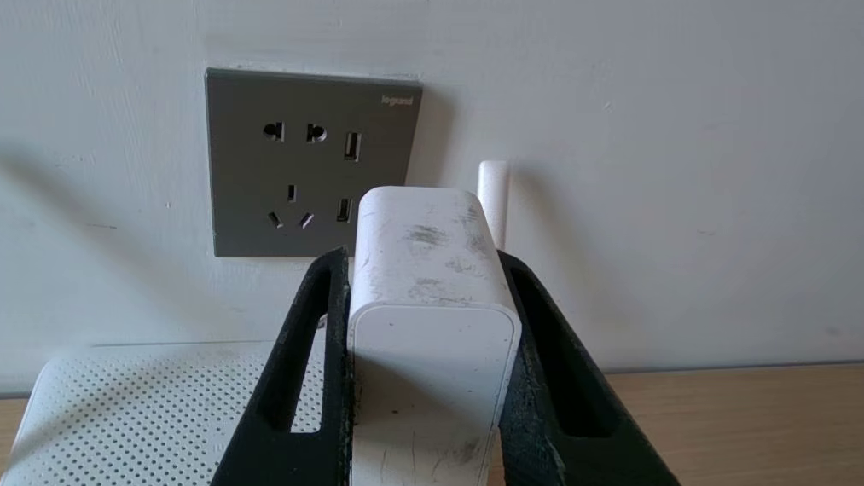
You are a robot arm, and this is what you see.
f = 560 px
deeper object, the dark grey square wall socket vs the small white cube-shaped adapter	The dark grey square wall socket.
the dark grey square wall socket real width	3 in.
estimated 3D distance, the small white cube-shaped adapter to the dark grey square wall socket	7 in.
